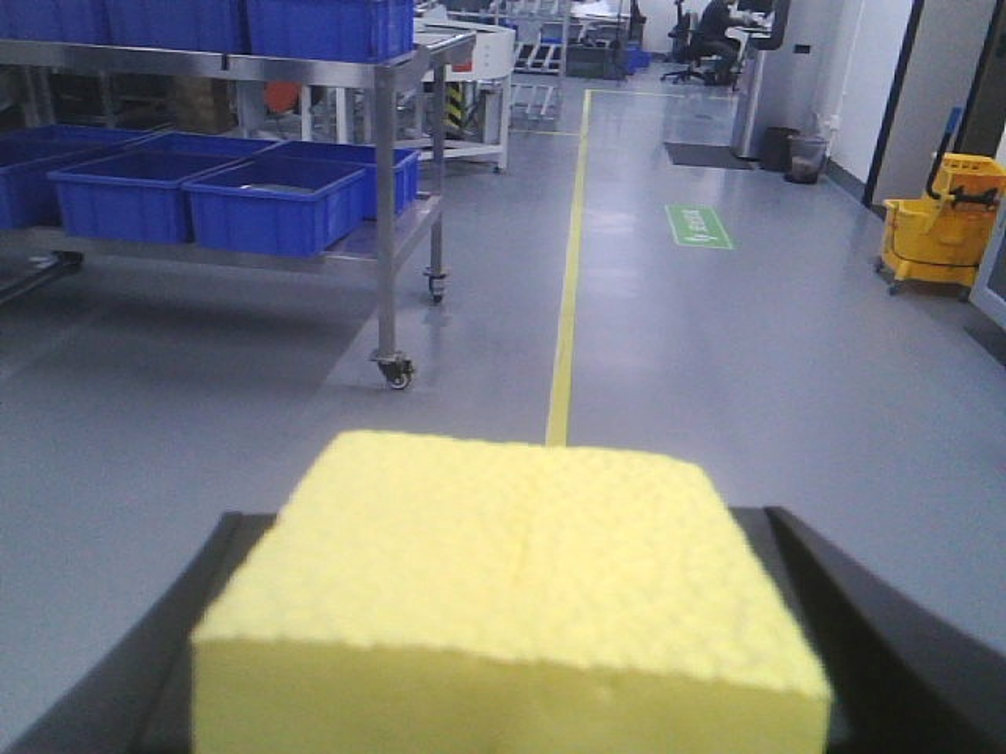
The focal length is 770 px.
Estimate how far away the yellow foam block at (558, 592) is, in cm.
7.9
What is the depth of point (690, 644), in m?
0.073
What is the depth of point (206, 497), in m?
1.700
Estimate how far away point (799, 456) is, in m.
1.966
